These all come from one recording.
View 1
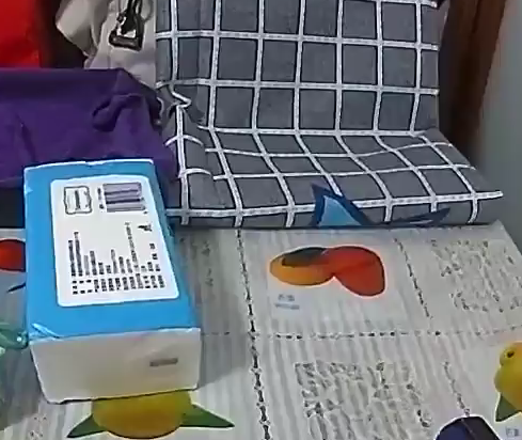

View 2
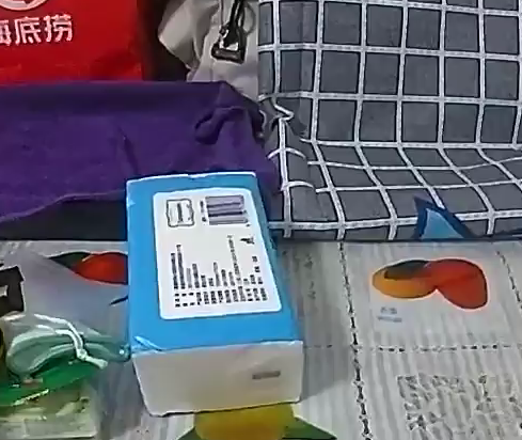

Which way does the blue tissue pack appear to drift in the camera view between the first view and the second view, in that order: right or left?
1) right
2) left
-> 1
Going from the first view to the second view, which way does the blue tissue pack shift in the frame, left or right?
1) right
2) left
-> 1
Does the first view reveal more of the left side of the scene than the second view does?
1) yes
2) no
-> 2
